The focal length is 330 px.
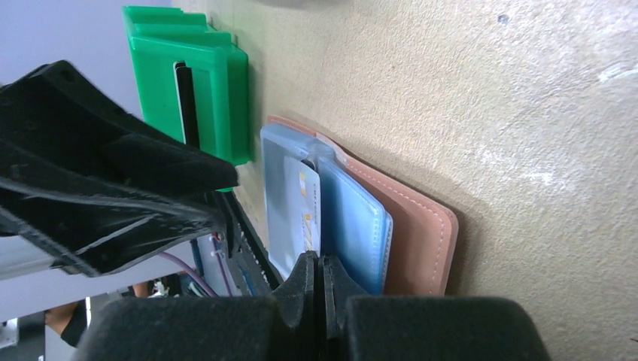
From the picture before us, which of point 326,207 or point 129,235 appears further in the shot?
point 129,235

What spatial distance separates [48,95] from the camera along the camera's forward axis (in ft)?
0.585

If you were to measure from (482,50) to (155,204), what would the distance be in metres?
0.166

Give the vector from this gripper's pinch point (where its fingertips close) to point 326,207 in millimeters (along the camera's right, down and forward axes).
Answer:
(3, -16, 3)

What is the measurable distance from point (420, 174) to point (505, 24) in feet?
0.172

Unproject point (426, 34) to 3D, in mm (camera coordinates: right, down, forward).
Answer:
(32, -48, 103)

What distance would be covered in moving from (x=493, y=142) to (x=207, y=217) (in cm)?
15.1

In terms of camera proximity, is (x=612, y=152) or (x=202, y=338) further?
(x=612, y=152)

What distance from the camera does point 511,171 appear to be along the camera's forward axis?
87 millimetres

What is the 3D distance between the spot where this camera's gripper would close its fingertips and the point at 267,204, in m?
0.071

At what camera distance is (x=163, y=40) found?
0.231 meters

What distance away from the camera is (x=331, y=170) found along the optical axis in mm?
144

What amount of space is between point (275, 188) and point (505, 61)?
136 mm

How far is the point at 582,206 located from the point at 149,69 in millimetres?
400

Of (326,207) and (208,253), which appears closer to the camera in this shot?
(326,207)

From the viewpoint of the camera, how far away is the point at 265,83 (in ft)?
0.772

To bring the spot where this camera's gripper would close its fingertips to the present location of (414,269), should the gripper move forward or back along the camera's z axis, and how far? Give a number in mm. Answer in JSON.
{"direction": "back", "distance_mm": 27}

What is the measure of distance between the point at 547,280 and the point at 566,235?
0.014 metres

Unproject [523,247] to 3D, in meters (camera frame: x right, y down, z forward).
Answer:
(0.054, 0.017, 0.088)

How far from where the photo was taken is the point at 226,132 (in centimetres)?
25.9

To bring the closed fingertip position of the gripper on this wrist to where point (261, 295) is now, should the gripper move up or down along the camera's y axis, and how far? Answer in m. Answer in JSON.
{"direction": "down", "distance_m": 0.095}

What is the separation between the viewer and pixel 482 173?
0.311 ft

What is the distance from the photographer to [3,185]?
0.476 ft

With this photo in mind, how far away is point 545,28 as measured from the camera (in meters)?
0.073

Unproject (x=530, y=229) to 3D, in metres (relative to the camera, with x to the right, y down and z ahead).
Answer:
(0.054, 0.012, 0.085)

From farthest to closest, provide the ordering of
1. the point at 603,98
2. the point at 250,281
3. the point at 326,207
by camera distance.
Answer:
the point at 250,281, the point at 326,207, the point at 603,98

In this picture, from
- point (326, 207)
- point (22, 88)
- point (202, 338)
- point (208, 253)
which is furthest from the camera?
point (208, 253)
